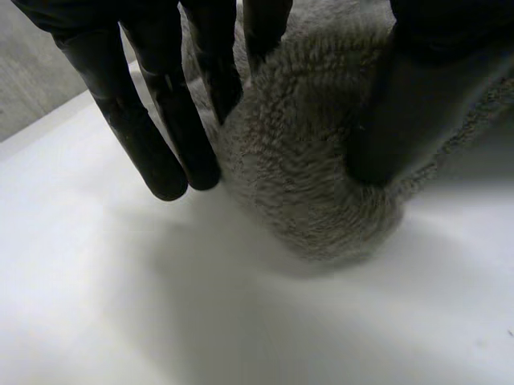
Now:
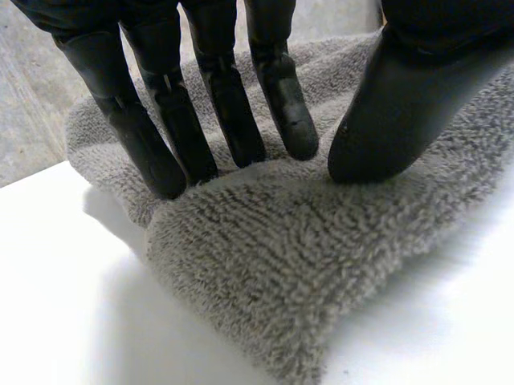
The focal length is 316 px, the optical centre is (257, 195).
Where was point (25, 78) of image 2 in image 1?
out of view
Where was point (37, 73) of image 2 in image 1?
out of view
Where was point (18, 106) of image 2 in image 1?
out of view
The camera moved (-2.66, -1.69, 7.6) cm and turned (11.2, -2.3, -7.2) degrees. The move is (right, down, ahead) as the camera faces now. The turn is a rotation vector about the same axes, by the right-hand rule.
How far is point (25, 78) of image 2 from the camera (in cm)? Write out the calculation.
Match in image 1: out of view, so can't triangulate
Depth ≈ 47.4 cm
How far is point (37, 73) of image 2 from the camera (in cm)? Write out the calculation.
Match in image 1: out of view, so can't triangulate
Depth ≈ 48.3 cm
